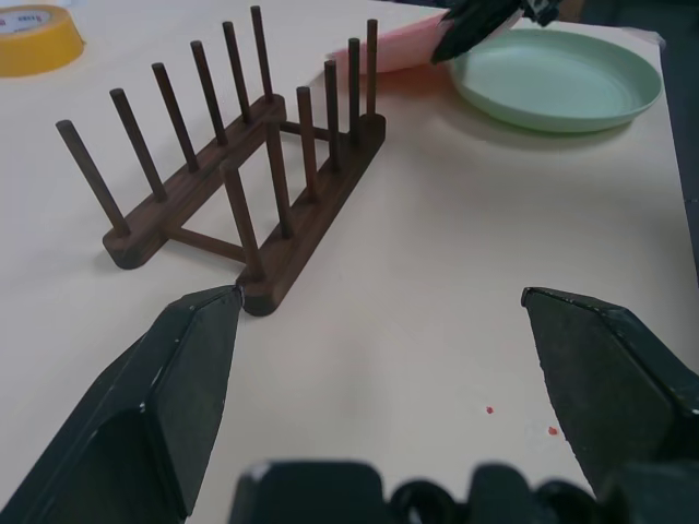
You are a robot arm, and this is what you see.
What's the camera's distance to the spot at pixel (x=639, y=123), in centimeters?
It's about 36.8 cm away.
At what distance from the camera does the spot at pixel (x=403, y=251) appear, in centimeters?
27.5 cm or so.
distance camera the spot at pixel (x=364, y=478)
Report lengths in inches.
Its depth is about 1.9 in.
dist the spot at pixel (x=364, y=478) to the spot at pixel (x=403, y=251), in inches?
It comes to 9.1 in.
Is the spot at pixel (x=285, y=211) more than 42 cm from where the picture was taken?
No.
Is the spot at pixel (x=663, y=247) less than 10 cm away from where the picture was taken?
No.
